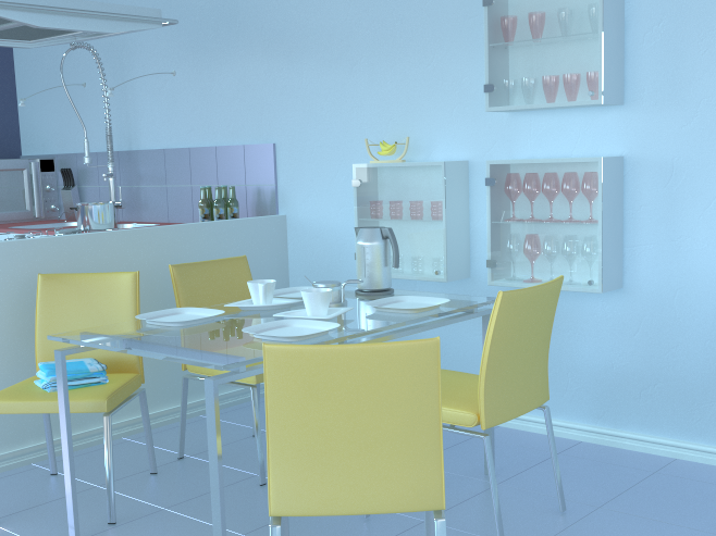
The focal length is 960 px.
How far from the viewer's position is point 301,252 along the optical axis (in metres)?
4.33

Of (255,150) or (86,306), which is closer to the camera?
(86,306)

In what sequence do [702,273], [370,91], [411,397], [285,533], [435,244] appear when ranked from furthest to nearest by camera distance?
[370,91], [435,244], [702,273], [285,533], [411,397]

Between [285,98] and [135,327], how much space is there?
1.83 meters

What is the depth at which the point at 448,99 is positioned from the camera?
372 cm

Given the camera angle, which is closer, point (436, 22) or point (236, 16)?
point (436, 22)

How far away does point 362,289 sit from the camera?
323 centimetres

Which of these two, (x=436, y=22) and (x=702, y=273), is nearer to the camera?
(x=702, y=273)

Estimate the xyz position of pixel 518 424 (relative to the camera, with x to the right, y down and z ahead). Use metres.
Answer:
(0.61, 0.60, 3.65)

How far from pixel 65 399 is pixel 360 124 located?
187 cm

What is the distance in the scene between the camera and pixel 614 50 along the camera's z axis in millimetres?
3183

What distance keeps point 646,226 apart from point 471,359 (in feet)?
2.94

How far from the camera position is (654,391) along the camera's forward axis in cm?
329

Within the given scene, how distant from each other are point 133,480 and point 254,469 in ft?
1.33

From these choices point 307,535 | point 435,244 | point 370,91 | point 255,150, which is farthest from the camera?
point 255,150

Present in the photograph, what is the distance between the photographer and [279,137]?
171 inches

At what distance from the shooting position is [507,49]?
335 cm

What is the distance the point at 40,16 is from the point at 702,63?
7.37 feet

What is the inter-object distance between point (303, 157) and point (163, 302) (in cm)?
91

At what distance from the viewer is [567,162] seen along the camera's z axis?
324 cm

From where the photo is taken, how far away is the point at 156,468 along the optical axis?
3.26 m

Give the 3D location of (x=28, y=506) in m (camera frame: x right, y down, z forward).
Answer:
(-1.03, 0.75, 3.00)

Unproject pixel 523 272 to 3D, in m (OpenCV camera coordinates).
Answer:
(0.58, 0.02, 3.40)
